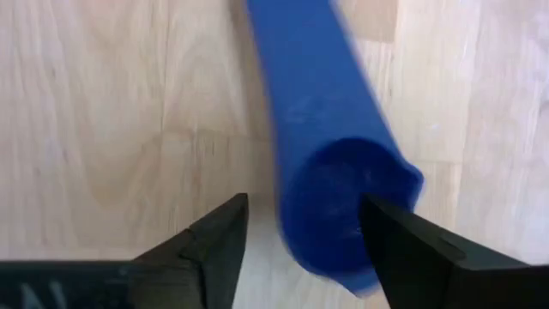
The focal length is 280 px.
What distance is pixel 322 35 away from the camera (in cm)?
10.1

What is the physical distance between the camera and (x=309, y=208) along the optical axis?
0.340 feet

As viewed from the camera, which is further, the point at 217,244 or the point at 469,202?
the point at 469,202

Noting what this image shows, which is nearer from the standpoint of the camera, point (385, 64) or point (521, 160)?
point (385, 64)

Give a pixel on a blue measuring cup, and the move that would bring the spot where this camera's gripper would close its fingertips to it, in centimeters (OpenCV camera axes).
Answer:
(330,163), offset (1.0, -1.6, -0.5)

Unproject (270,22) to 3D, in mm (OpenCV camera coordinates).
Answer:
(-2, -48, 99)

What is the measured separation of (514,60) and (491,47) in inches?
0.63

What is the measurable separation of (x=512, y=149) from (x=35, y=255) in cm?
21.2

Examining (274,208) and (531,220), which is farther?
(531,220)

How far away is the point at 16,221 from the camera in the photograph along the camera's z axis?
91 mm

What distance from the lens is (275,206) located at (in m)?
0.113

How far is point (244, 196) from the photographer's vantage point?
101 millimetres

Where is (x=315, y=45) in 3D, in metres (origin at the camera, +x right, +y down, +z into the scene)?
(0.014, -0.040, 0.100)

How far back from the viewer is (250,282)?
11.3cm

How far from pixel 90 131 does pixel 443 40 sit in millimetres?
150

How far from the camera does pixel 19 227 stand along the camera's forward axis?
91 millimetres

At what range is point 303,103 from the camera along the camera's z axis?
98 millimetres

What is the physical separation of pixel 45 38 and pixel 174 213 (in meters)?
0.071
